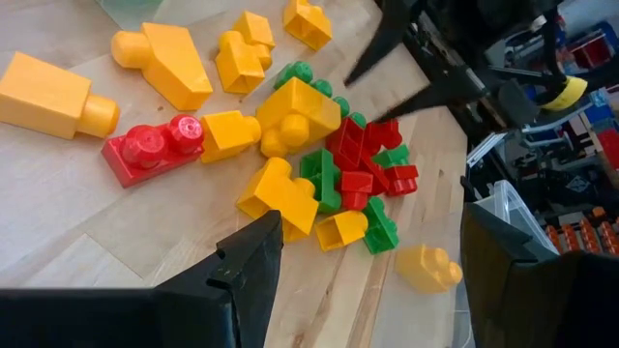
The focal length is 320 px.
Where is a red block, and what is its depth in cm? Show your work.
Location: (145, 153)
Edges: (110, 165), (201, 128)
Size in pixels = sqrt((201 - 110)**2 + (165 - 128)**2) = 98 px
Physical size ~ 6.7 cm
Distance from the camera = focal length * physical size / size in pixels = 320 * 6.7 / 98 = 21.9 cm
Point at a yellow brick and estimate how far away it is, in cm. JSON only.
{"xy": [297, 115], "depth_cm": 29.8}
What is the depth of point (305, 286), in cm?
29.9
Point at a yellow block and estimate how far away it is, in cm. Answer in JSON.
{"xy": [50, 105], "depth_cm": 18.5}
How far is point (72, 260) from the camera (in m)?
0.190
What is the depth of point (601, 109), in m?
3.242
